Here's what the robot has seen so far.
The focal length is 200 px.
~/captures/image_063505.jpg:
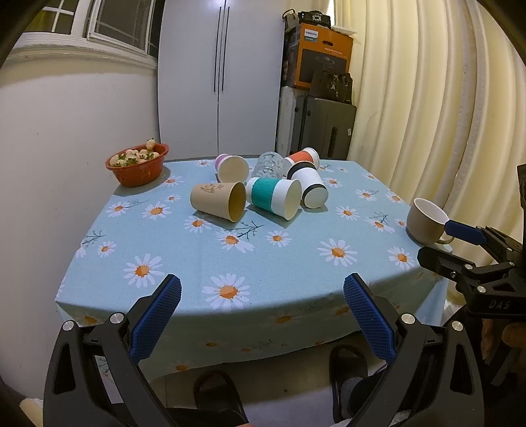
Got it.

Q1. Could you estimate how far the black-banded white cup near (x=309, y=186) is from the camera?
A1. 38.7 centimetres or so.

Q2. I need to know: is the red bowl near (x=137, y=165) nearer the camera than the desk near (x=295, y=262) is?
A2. no

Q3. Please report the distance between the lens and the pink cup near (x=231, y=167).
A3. 44.0 centimetres or so.

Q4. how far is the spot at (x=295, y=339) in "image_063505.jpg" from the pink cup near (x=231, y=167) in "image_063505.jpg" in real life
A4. Best guess: 38.1 centimetres.

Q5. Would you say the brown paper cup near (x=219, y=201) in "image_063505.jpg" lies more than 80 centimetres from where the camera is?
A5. no

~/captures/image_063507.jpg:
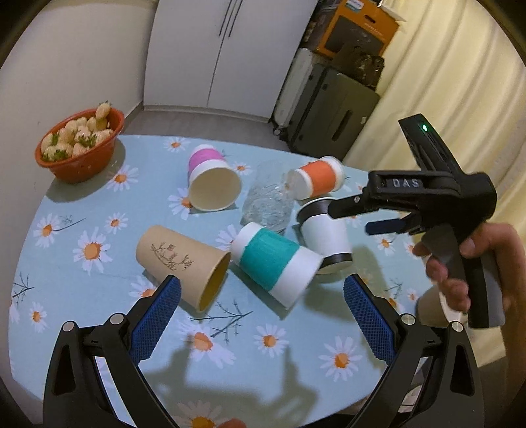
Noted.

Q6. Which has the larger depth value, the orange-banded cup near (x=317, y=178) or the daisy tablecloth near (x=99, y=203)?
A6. Looks like the orange-banded cup.

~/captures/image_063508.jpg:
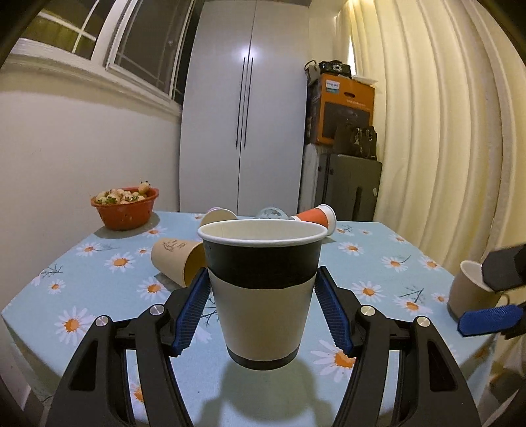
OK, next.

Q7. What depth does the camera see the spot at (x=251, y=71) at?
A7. 131.3 centimetres or so.

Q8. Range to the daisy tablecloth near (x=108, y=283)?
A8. Roughly 21.9 centimetres.

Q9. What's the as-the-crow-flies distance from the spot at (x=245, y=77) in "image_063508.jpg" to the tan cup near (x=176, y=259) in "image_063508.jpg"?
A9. Just about 162.1 centimetres.

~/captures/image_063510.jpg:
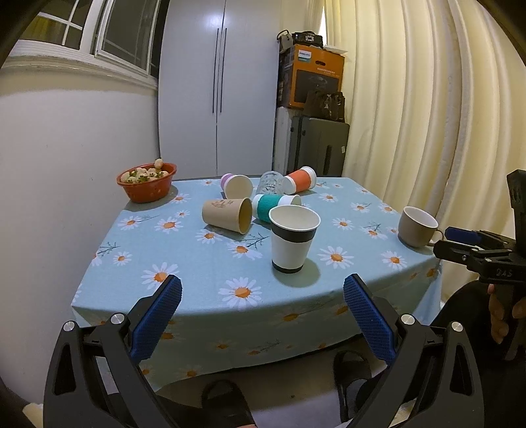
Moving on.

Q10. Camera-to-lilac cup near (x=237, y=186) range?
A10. Roughly 49.3 centimetres.

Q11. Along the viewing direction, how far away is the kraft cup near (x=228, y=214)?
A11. Approximately 37.1 centimetres.

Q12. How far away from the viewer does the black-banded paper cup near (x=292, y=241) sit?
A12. Around 27.6 centimetres.

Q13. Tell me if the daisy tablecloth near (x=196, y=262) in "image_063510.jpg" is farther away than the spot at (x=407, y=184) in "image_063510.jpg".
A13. no

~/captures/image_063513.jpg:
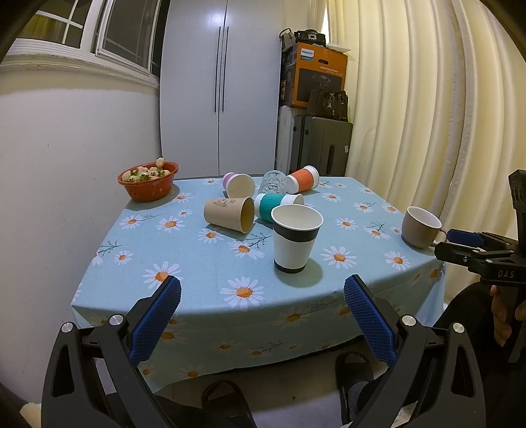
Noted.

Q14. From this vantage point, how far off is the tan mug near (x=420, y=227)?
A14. 34.4 centimetres.

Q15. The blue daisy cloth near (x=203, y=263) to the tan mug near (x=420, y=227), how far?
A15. Around 43.9 centimetres, point to point.

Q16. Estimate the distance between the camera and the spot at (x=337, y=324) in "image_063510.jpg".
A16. I'd estimate 35.3 centimetres.

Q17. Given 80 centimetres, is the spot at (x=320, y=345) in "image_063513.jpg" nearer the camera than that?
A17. yes

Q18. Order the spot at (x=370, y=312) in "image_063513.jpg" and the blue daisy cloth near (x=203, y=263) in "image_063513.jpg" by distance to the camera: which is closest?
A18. The spot at (x=370, y=312) in "image_063513.jpg" sits closer.

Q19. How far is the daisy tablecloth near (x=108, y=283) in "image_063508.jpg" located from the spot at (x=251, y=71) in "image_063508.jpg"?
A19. Somewhere around 169.4 centimetres.

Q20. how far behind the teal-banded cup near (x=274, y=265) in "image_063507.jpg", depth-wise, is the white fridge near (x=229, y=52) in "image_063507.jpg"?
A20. About 78.8 centimetres.

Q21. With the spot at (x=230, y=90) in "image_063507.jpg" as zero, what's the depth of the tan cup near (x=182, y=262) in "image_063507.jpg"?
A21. Just about -105.6 centimetres.

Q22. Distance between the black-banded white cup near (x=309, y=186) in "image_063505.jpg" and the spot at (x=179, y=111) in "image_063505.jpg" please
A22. Looks like 148.6 centimetres.

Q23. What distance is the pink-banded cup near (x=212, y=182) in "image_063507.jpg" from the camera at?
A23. Roughly 25.3 centimetres.

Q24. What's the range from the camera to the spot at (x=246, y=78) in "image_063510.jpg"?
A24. The camera is 137.3 centimetres from the spot at (x=246, y=78) in "image_063510.jpg".

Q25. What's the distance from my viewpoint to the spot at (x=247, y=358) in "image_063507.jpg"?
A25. It's about 18.2 centimetres away.

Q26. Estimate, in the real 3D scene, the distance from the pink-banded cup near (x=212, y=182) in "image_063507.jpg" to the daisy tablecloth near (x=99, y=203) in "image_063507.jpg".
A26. They're about 18.4 centimetres apart.

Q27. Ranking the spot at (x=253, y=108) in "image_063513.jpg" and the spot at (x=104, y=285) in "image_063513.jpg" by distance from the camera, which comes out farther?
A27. The more distant is the spot at (x=253, y=108) in "image_063513.jpg".

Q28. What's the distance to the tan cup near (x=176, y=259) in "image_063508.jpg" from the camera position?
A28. Depth: 21.8 centimetres.

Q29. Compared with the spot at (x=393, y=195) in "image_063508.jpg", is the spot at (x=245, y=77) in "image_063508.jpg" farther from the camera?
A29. yes

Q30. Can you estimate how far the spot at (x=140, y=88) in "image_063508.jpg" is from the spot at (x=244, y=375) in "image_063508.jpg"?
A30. I'd say 121.8 centimetres.

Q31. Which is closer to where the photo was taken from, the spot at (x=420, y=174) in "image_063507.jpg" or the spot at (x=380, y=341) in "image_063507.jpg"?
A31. That's the spot at (x=380, y=341) in "image_063507.jpg".

